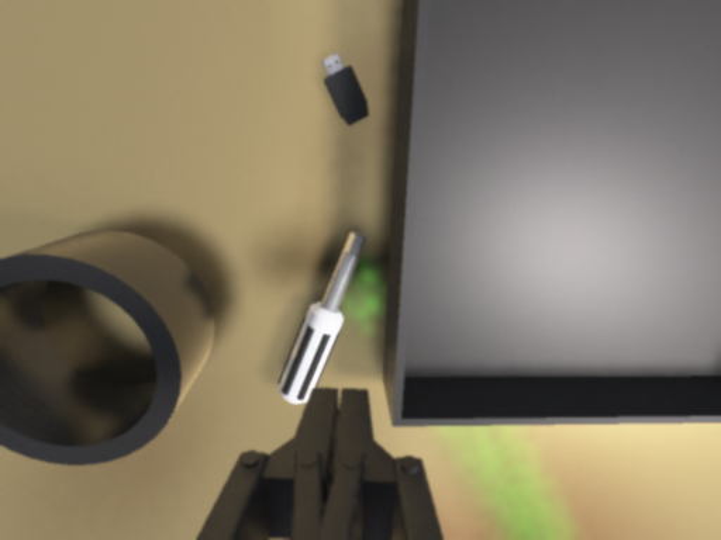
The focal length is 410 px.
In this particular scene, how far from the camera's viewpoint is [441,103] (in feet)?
0.616

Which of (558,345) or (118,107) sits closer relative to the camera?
(118,107)

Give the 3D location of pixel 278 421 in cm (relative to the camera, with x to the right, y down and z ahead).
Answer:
(-4.7, 8.7, 23.4)

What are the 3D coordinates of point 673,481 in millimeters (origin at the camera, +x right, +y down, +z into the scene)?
(203, 137, 264)

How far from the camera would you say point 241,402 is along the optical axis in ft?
0.752

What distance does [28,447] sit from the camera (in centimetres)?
17.5

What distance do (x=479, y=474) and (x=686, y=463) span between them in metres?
0.134

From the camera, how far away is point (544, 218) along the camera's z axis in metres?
0.206

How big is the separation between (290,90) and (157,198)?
0.268 ft

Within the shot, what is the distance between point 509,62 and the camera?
18.5cm

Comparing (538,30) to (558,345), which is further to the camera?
(558,345)

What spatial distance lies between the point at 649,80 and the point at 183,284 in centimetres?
23.8

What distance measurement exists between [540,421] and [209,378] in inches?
6.77

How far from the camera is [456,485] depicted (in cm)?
25.5

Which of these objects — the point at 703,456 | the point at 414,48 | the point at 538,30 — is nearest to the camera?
the point at 414,48

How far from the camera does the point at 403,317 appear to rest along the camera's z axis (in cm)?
17.6

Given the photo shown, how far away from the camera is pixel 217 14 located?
17.5 centimetres
